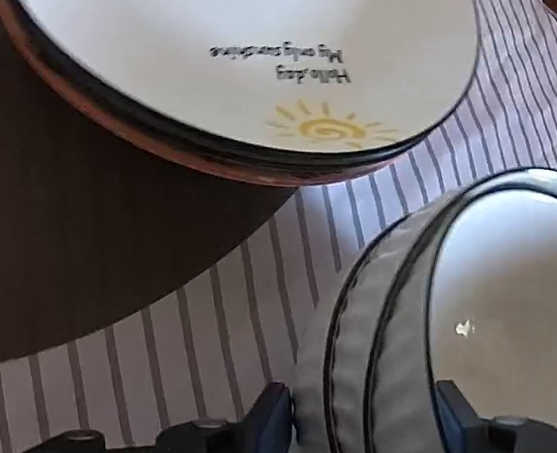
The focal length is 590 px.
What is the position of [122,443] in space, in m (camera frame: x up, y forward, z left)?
(-0.064, 0.167, 0.048)

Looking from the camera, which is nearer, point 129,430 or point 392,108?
point 129,430

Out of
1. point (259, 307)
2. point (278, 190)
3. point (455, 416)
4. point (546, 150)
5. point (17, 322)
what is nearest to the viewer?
point (455, 416)

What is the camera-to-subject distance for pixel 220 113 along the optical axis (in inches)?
7.47

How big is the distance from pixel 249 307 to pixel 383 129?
0.076 metres

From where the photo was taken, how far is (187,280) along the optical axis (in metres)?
0.195

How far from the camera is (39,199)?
182mm

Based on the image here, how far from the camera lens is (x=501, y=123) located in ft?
0.989

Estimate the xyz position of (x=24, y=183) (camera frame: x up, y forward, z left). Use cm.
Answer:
(1.5, 18.2, 8.3)

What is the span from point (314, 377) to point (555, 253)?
3.47 inches

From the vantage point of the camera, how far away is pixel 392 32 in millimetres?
242

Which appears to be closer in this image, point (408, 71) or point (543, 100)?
point (408, 71)

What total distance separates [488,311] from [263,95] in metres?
0.105

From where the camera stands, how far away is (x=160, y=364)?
181 mm

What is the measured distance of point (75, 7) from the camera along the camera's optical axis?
0.178m

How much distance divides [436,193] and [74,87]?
0.541 ft

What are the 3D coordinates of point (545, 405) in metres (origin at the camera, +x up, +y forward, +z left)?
(-0.056, 0.168, -0.083)

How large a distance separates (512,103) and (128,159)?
0.220m

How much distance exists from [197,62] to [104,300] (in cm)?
8.7

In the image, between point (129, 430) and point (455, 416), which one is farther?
point (129, 430)

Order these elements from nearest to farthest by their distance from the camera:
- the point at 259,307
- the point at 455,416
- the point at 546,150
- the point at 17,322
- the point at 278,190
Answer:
the point at 455,416
the point at 17,322
the point at 259,307
the point at 278,190
the point at 546,150

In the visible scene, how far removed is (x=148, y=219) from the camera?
0.197m

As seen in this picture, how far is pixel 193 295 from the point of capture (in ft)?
0.637
